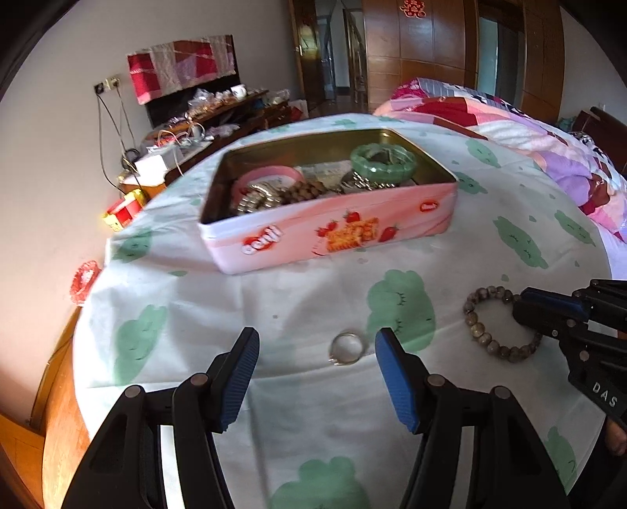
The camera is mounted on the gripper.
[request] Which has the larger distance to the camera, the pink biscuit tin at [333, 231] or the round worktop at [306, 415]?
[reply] the pink biscuit tin
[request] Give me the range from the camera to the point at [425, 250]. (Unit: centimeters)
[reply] about 17.0 cm
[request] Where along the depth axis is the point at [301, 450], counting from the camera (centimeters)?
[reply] about 8.7 cm
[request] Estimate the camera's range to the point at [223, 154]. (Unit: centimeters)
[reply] about 22.4 cm
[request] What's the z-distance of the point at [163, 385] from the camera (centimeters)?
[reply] about 10.5 cm
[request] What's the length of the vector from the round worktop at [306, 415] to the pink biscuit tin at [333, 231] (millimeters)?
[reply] about 114 mm
